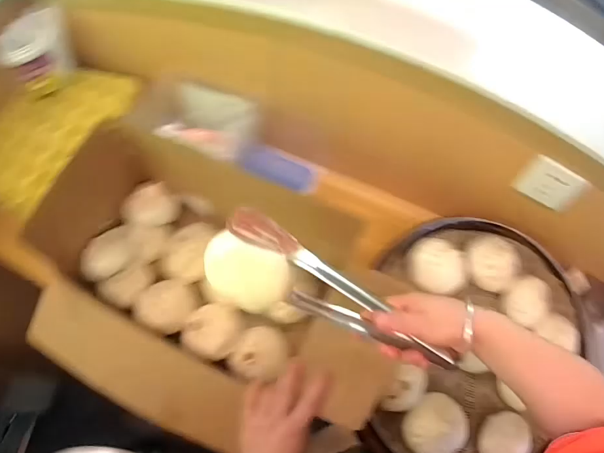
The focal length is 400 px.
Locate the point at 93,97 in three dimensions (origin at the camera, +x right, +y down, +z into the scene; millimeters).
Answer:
(-359, -232, 607)

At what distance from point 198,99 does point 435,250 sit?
448 mm

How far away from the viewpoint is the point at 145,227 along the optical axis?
0.58 m

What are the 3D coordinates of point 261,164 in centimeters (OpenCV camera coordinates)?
(-6.7, -10.3, 65.8)

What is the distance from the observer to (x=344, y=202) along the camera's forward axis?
70.3 centimetres

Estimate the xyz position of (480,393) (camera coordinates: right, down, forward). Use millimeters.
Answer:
(268, 243, 517)

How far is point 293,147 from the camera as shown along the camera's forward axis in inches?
27.30

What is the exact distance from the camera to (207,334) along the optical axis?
1.725ft

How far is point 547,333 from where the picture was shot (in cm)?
52.0

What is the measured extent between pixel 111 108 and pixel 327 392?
1.833ft

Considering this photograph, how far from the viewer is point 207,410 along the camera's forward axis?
17.38 inches

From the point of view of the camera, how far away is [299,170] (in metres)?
0.69

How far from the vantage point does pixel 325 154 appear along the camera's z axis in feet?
2.25

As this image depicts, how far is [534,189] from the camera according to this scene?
52.3cm

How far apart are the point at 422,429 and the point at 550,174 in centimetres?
39.3
